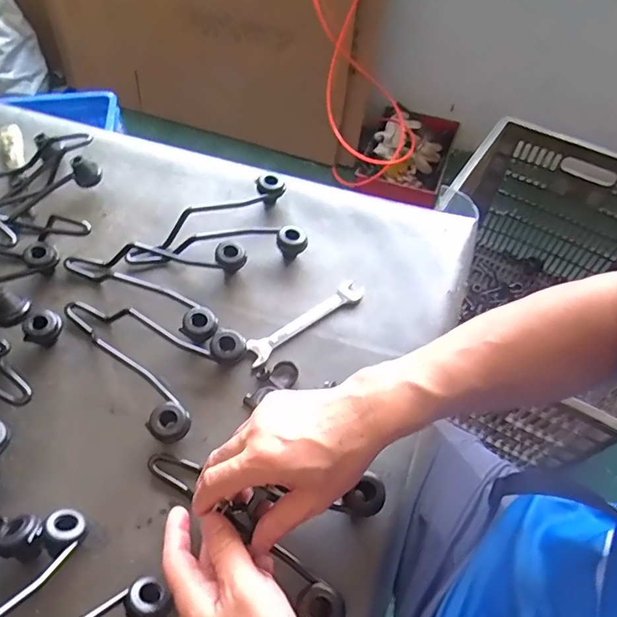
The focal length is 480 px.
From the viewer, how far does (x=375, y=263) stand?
0.535 metres

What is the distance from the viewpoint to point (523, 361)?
341 millimetres

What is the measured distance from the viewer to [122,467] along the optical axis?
0.423 m

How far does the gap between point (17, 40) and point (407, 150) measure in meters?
1.421

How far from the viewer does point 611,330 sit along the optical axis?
1.080 ft

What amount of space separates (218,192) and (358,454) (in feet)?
1.308

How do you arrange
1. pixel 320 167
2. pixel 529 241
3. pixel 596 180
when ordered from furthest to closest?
pixel 320 167 > pixel 529 241 > pixel 596 180

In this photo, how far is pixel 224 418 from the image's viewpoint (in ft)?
1.487

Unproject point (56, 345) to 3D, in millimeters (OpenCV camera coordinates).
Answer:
(-256, 38, 490)

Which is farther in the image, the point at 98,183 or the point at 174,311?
the point at 98,183

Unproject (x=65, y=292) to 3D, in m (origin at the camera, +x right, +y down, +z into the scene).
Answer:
(-0.263, -0.017, 0.525)

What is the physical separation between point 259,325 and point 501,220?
1.166 metres

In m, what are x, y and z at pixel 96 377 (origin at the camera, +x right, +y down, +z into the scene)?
(-0.207, 0.067, 0.471)

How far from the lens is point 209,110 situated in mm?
1894

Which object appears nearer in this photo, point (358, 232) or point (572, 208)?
point (358, 232)

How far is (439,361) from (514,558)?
0.206m

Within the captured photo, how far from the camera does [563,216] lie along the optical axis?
134.8 cm

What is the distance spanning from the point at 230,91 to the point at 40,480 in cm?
166.1

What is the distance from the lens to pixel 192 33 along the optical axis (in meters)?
1.698

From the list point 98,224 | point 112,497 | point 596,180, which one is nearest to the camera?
point 112,497

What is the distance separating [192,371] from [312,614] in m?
0.237

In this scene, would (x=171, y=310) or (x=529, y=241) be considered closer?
(x=171, y=310)

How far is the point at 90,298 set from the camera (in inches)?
20.37
